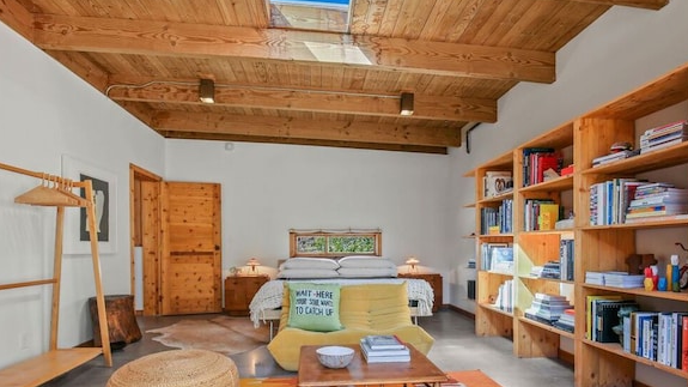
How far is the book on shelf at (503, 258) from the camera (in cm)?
404.7
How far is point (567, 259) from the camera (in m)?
2.990
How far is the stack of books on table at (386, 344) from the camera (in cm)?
236.3
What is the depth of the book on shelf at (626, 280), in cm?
246.9
